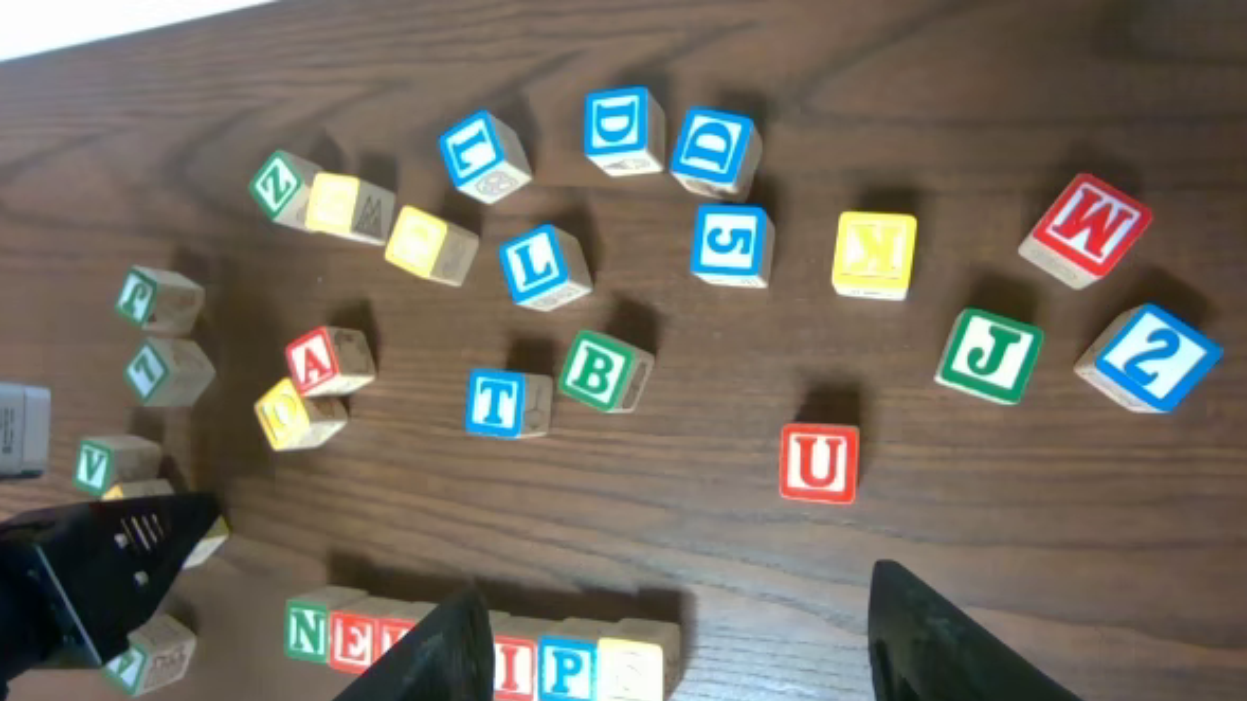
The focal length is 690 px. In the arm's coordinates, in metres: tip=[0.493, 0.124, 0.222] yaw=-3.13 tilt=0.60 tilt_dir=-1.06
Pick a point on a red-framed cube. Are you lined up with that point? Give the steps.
Red-framed cube: at (818, 458)
Going straight down, the gripper lands at: (808, 505)
Error right in the image ≈ 0.004 m
Error up in the image ≈ 0.019 m
Image right, in the arm's axes = (cos(yaw), sin(yaw)) = (cos(-3.13), sin(-3.13)) = (-1.000, -0.012)
Image up, in the arm's axes = (-sin(yaw), cos(yaw)) = (0.012, -1.000)
Move = error right · image right + error up · image up = 0.004 · (-1.000, -0.012) + 0.019 · (0.012, -1.000) = (-0.004, -0.019) m
New position = tip + move = (0.493, 0.124) + (-0.004, -0.019) = (0.489, 0.105) m
Length of the move = √((-0.004)² + (-0.019)²) = 0.019 m
Lined up (within 0.02 m)? 0.019 < 0.02, so yes
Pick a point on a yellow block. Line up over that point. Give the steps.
Yellow block: at (873, 250)
Going straight down, the gripper lands at: (808, 505)
Error right in the image ≈ 0.027 m
Error up in the image ≈ 0.103 m
Image right, in the arm's axes = (cos(yaw), sin(yaw)) = (cos(-3.13), sin(-3.13)) = (-1.000, -0.012)
Image up, in the arm's axes = (-sin(yaw), cos(yaw)) = (0.012, -1.000)
Move = error right · image right + error up · image up = 0.027 · (-1.000, -0.012) + 0.103 · (0.012, -1.000) = (-0.026, -0.103) m
New position = tip + move = (0.493, 0.124) + (-0.026, -0.103) = (0.467, 0.021) m
Length of the move = √((-0.026)² + (-0.103)²) = 0.106 m
Lined up to begin with (within 0.02 m)? 0.106 ≥ 0.02, so no
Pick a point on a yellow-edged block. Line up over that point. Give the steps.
Yellow-edged block: at (299, 422)
Going straight down, the gripper lands at: (808, 505)
Error right in the image ≈ -0.267 m
Error up in the image ≈ 0.034 m
Image right, in the arm's axes = (cos(yaw), sin(yaw)) = (cos(-3.13), sin(-3.13)) = (-1.000, -0.012)
Image up, in the arm's axes = (-sin(yaw), cos(yaw)) = (0.012, -1.000)
Move = error right · image right + error up · image up = -0.267 · (-1.000, -0.012) + 0.034 · (0.012, -1.000) = (0.267, -0.031) m
New position = tip + move = (0.493, 0.124) + (0.267, -0.031) = (0.760, 0.093) m
Length of the move = √(0.267² + (-0.031)²) = 0.269 m
Lined up to begin with (within 0.02 m)? 0.269 ≥ 0.02, so no
